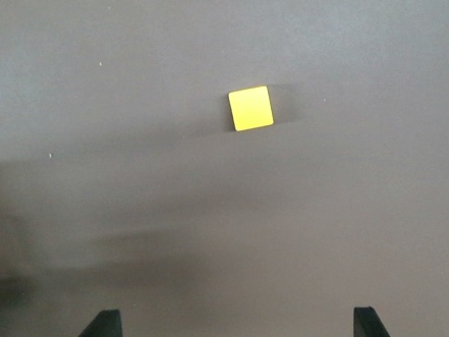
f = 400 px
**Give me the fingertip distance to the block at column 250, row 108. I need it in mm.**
373 millimetres.

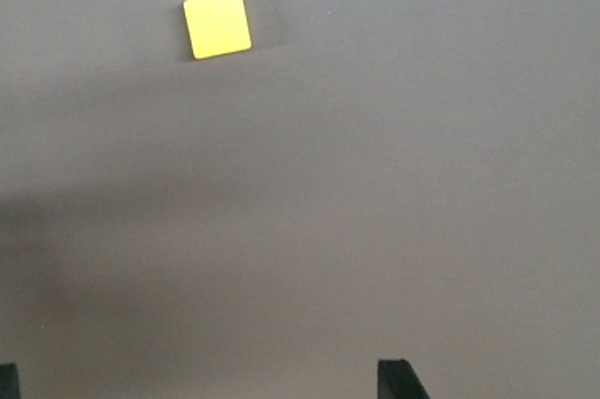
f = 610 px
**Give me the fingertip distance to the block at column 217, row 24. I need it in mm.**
393 millimetres.

